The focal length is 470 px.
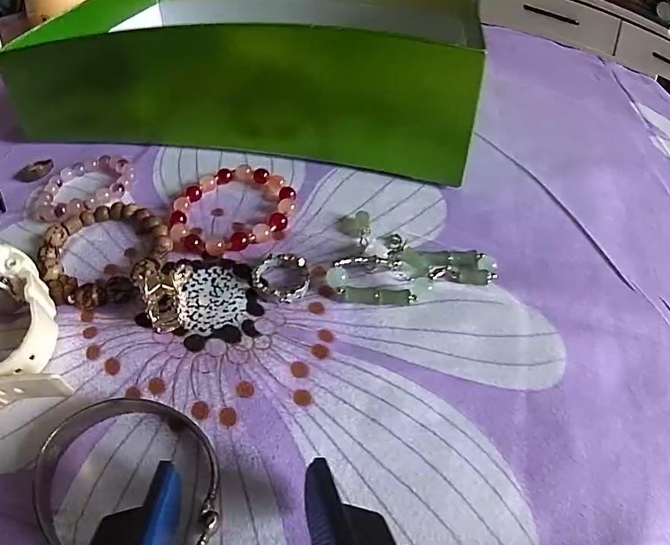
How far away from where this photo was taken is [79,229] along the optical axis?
0.200 metres

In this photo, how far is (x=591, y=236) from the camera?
0.219 metres

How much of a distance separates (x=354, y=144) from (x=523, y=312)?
0.112 m

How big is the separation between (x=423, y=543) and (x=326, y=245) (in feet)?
0.401

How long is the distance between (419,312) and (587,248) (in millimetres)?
106

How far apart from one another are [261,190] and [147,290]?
79 millimetres

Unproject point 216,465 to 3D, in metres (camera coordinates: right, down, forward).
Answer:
(-0.034, 0.057, 0.128)

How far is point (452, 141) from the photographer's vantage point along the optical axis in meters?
0.213

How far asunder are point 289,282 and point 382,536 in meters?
0.114

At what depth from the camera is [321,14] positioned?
364mm

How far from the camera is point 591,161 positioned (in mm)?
274

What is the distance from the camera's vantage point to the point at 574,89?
36.8 centimetres

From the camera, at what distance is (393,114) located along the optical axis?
210mm

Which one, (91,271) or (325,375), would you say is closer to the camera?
(325,375)

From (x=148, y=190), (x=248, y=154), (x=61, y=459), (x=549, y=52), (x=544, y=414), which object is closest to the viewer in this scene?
(x=61, y=459)

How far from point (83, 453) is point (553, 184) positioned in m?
0.263

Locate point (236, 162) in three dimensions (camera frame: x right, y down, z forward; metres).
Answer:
(-0.050, -0.059, 0.241)

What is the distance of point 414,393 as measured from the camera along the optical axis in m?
0.151

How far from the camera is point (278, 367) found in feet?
0.505

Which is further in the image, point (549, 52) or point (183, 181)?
point (549, 52)

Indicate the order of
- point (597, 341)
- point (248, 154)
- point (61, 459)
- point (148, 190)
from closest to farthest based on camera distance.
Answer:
point (61, 459), point (597, 341), point (148, 190), point (248, 154)

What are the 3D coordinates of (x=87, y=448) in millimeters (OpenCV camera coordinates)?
(-79, 55, 129)

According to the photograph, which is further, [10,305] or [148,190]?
[148,190]
